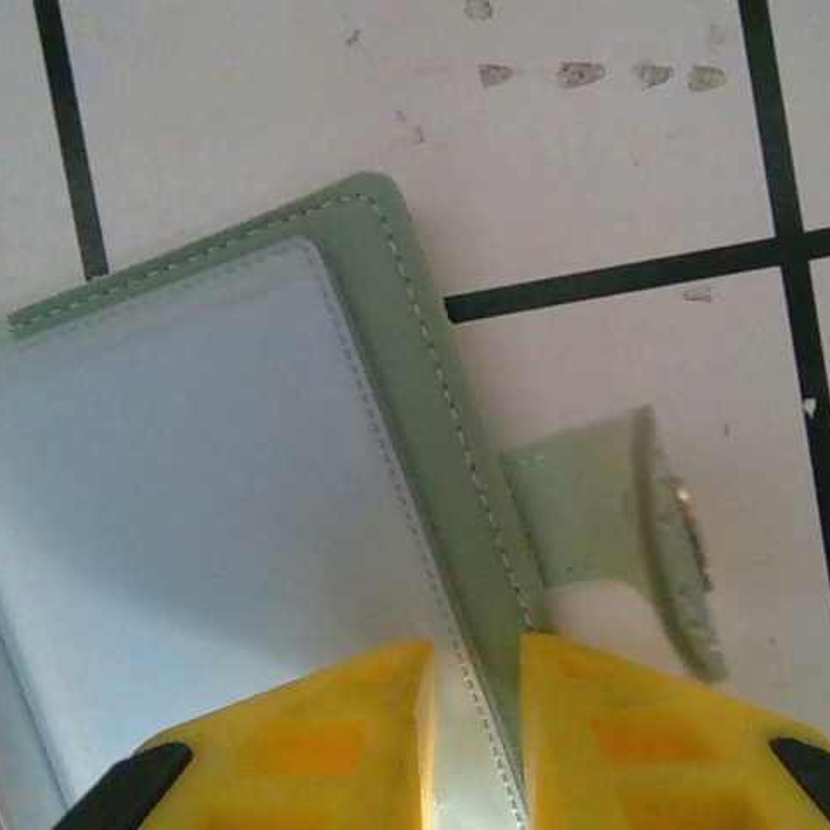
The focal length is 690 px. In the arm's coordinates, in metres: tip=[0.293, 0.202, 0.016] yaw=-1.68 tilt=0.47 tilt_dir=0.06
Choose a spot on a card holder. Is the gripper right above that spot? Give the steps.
Card holder: at (429, 396)
Spot straight below the gripper: (479, 660)
Offset right in the picture ≈ -0.006 m
Offset up in the picture ≈ 0.039 m
Picture right, in the arm's axes = (cos(yaw), sin(yaw)) = (cos(-1.68), sin(-1.68)) = (-0.109, -0.994)
Picture up, in the arm's axes = (-sin(yaw), cos(yaw)) = (0.994, -0.109)
Move = offset right × picture right + offset up × picture up = -0.006 × (-0.109, -0.994) + 0.039 × (0.994, -0.109) = (0.039, 0.002) m
Target = tip + move = (0.293, 0.202) + (0.039, 0.002) = (0.332, 0.204) m
Length of the move = √(0.039² + 0.002²) = 0.039 m
Lined up (within 0.02 m)? 0.039 ≥ 0.02, so no
